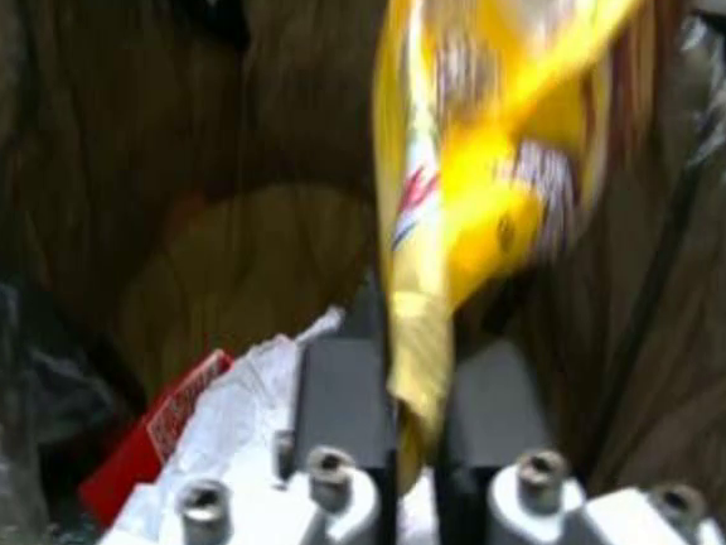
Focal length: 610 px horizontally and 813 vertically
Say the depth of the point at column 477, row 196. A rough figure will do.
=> 5 in.
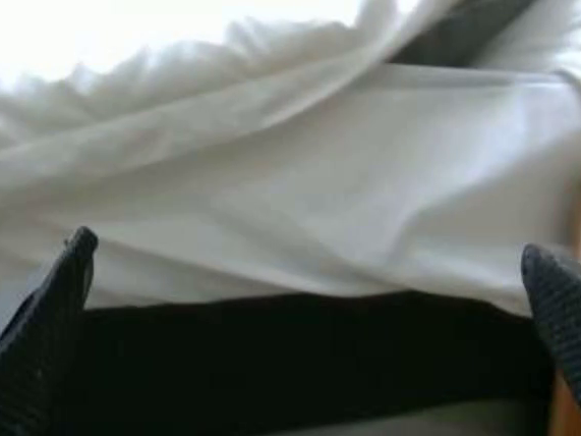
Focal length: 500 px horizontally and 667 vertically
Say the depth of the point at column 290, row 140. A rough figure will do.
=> 20 in.
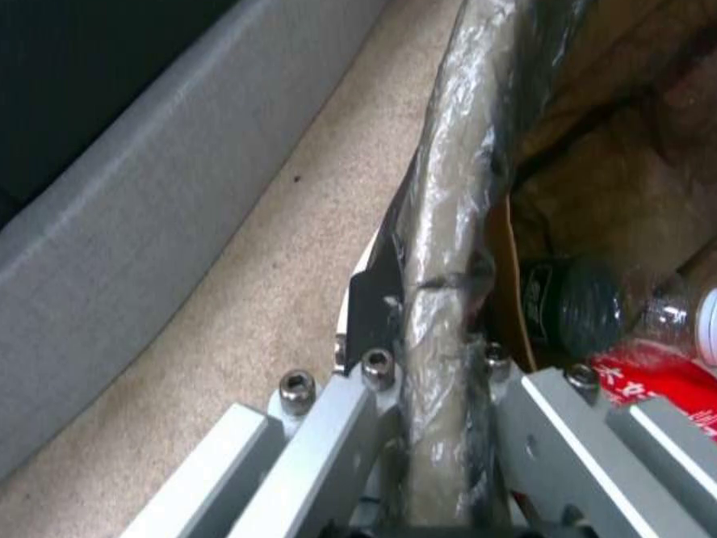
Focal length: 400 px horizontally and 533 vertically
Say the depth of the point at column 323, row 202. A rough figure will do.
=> 21 in.
